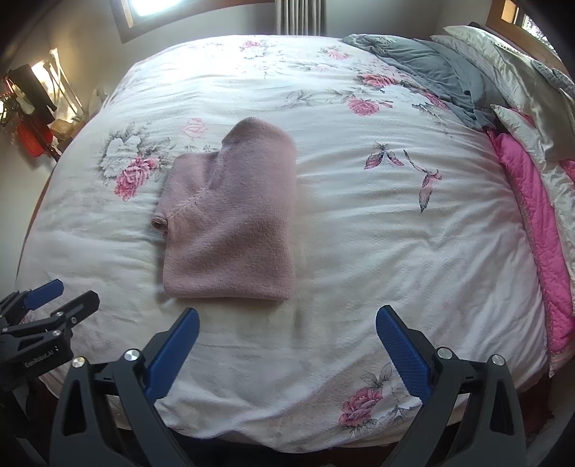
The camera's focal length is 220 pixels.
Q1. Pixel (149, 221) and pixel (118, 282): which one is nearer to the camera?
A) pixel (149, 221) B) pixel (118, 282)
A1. B

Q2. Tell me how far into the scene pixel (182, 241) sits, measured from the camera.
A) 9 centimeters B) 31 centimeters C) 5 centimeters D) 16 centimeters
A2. B

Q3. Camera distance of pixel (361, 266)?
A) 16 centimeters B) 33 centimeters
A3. B

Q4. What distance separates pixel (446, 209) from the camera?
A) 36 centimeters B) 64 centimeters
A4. A

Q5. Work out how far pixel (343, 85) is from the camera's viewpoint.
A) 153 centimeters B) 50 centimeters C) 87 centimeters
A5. B

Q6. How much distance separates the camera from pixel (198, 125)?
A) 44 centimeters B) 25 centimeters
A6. A

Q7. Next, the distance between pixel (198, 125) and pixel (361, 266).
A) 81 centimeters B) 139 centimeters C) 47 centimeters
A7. C

